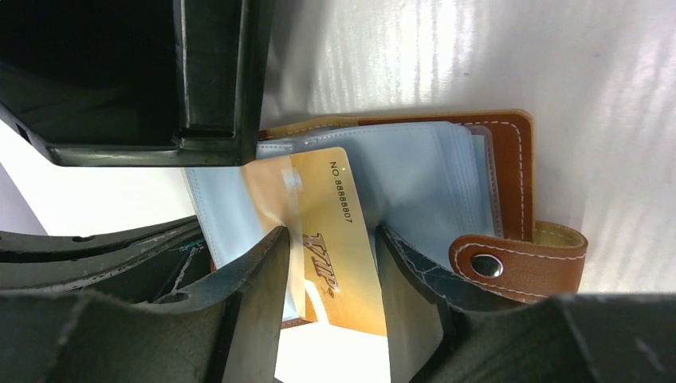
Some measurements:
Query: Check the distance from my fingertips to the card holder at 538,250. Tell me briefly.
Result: The distance separating the card holder at 538,250 from the fingertips is 7.7 centimeters.
